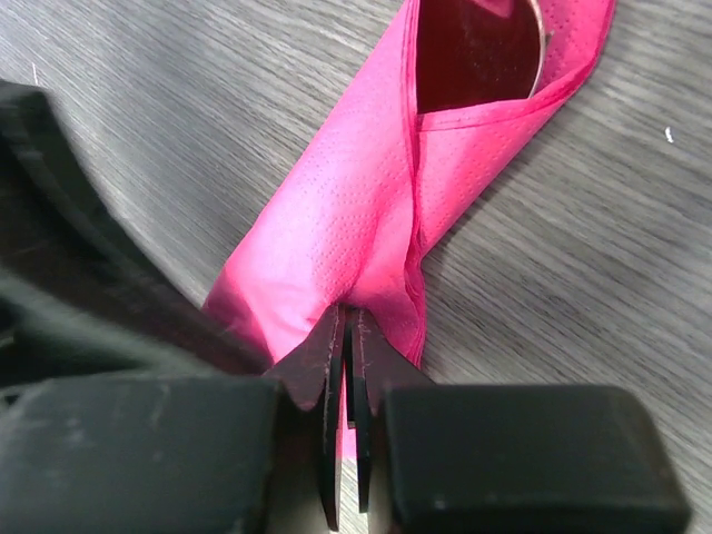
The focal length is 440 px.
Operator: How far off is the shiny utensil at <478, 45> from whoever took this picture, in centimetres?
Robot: 10.5 centimetres
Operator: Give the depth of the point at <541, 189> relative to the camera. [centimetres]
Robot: 10.9 centimetres
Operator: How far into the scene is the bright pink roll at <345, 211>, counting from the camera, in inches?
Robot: 4.8 inches
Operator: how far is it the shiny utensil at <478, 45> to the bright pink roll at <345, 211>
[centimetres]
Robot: 5.3 centimetres
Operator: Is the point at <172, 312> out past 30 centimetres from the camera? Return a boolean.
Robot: false
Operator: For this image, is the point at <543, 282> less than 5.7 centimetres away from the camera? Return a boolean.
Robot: false
